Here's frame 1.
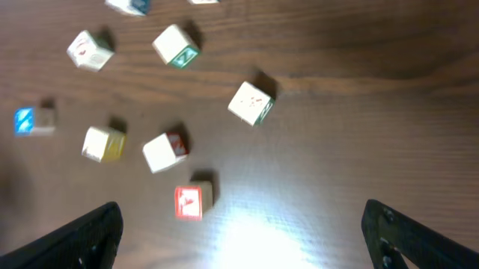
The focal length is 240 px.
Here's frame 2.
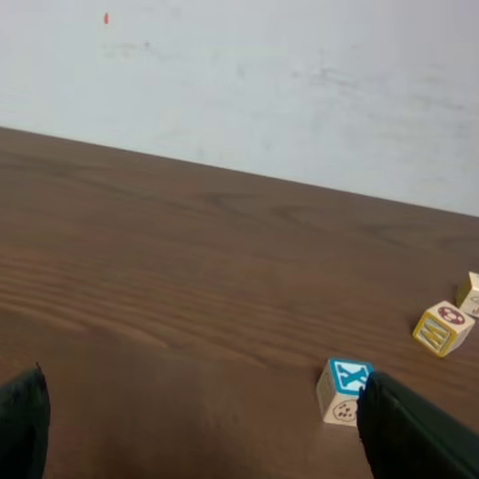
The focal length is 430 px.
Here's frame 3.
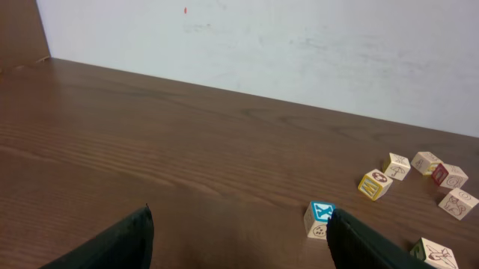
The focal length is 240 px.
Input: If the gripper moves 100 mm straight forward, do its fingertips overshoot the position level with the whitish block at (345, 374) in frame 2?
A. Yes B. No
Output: B
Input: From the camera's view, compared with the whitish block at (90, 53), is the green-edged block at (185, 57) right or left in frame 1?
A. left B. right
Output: B
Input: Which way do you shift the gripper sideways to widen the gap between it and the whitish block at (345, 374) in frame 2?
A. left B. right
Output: A
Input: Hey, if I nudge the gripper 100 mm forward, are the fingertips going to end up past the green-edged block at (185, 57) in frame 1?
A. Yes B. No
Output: B
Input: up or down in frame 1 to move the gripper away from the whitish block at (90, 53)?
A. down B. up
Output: A
